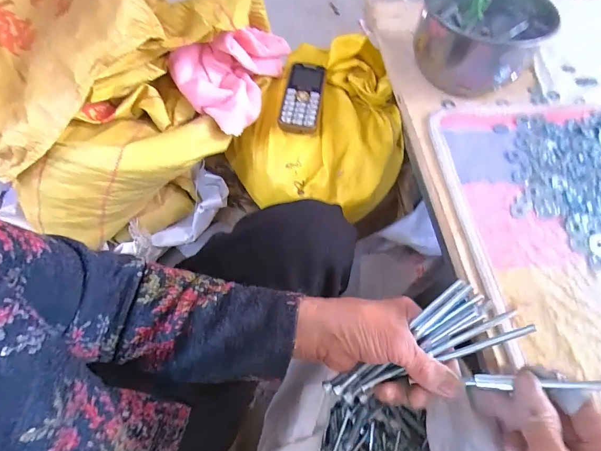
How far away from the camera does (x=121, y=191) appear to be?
0.452m

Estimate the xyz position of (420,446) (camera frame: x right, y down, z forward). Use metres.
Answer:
(0.174, 0.318, 0.491)

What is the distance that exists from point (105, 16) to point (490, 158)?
18.29 inches

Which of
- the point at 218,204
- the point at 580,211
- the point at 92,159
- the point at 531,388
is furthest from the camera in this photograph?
the point at 218,204

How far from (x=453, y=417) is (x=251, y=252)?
30.2 centimetres

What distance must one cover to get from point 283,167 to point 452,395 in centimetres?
34.7

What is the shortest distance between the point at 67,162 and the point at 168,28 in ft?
0.705

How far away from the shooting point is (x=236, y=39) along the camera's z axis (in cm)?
47.5

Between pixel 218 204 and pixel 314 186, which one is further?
pixel 218 204

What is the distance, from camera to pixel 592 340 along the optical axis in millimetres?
307

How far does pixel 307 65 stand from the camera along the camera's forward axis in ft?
1.728

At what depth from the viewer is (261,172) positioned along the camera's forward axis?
20.36 inches

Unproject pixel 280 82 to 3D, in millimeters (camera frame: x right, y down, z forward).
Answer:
(-31, -221, 522)

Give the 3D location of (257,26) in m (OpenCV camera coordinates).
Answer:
(-0.066, -0.309, 0.522)

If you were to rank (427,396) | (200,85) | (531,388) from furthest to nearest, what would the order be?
(200,85) → (427,396) → (531,388)

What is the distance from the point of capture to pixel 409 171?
58.0cm

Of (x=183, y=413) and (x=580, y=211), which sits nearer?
(x=183, y=413)

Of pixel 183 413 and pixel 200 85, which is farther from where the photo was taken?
pixel 200 85

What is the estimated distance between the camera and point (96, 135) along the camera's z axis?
422mm

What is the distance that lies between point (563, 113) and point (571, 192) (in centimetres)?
15.1

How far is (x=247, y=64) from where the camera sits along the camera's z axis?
1.621ft

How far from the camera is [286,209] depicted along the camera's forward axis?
1.278 ft

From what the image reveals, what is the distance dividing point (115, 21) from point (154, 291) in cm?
29.0
